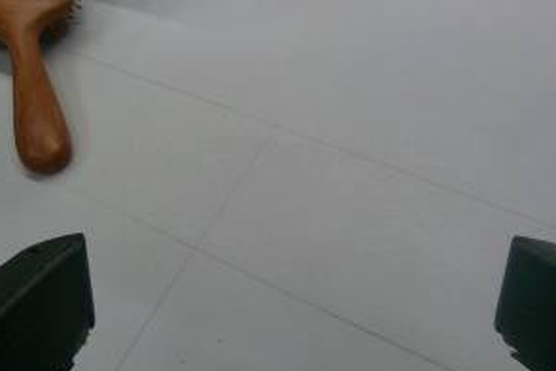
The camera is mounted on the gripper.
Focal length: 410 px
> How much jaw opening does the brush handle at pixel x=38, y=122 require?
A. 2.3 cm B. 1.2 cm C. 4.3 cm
A
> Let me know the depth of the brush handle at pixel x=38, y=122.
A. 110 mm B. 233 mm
B
